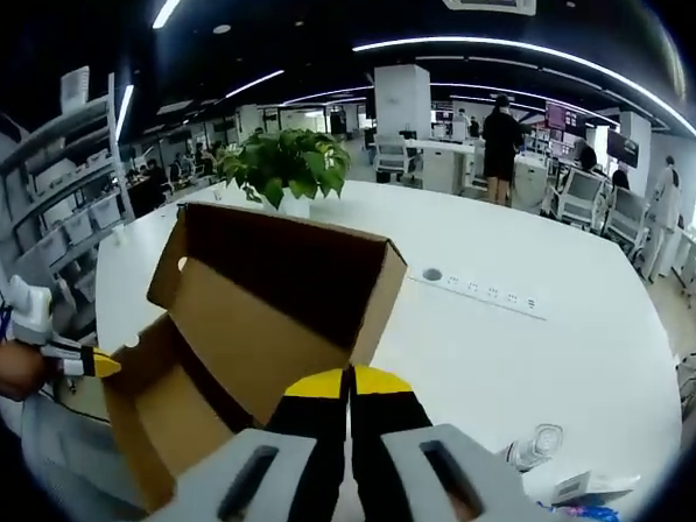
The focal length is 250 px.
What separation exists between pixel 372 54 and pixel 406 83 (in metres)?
1.00

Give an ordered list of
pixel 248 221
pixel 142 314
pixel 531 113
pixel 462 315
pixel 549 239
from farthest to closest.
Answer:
pixel 531 113 > pixel 549 239 > pixel 142 314 > pixel 462 315 > pixel 248 221

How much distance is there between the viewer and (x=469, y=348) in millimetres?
311

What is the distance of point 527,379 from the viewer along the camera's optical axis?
0.24 metres

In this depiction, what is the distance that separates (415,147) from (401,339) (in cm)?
310.8

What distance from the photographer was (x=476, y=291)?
41.5 centimetres

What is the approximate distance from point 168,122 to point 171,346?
7166 millimetres

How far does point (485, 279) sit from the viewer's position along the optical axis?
44.6 centimetres

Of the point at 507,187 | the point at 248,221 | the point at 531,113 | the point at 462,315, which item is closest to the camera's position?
the point at 248,221

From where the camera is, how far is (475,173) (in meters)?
2.56

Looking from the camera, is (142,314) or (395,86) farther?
(395,86)

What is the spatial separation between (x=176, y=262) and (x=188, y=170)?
658.5 cm

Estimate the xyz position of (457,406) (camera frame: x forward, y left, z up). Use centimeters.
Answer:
(23.8, -13.3, -17.6)

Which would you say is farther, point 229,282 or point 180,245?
point 180,245

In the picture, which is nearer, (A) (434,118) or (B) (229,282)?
(B) (229,282)

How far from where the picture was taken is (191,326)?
238 mm

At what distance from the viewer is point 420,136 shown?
471.8 cm

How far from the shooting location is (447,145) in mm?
2858

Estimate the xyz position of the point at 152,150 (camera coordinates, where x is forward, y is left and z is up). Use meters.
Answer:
(4.380, 5.099, 2.880)

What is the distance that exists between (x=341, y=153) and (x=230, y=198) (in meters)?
0.75

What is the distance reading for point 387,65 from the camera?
13.611ft

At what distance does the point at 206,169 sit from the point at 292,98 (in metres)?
2.94

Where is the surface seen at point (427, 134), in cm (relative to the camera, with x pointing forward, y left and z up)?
(484.2, -180.1, 287.5)
